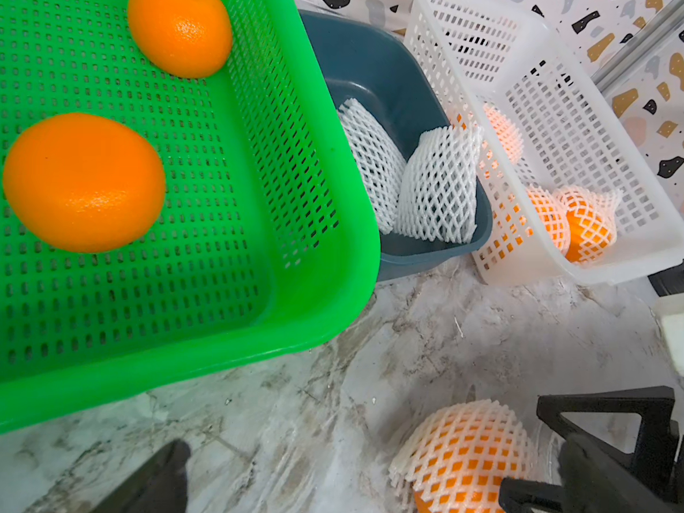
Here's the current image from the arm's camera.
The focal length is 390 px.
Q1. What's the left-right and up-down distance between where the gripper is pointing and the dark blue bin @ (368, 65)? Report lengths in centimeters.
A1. 0.3 to the left, 5.6 up

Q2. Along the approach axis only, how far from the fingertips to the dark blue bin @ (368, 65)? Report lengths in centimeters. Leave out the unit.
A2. 37.8

